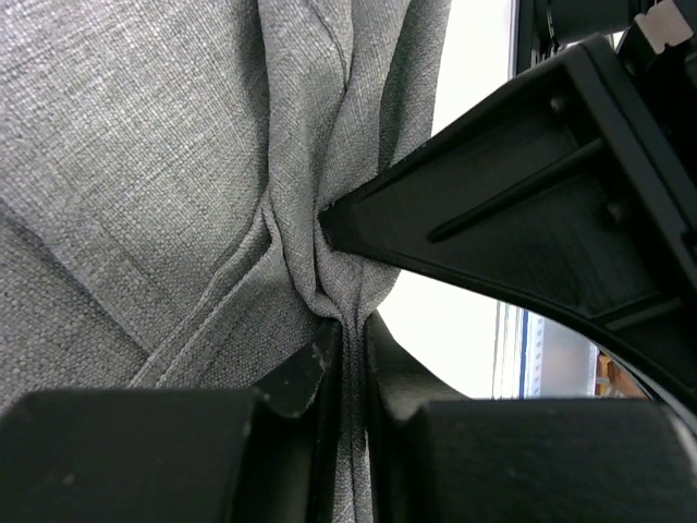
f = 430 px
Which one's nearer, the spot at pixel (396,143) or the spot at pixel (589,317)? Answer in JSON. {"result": "spot at pixel (589,317)"}
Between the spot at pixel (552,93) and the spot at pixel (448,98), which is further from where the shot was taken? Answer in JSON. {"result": "spot at pixel (448,98)"}
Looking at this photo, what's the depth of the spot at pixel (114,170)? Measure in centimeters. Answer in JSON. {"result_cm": 8.9}
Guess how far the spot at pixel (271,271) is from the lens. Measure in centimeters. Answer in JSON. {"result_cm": 12.2}
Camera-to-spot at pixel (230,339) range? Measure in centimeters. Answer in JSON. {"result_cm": 11.3}
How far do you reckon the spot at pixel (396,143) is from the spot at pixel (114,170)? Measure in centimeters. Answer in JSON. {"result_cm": 8.3}
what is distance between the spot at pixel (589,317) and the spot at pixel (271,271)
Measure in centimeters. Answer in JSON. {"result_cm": 8.3}
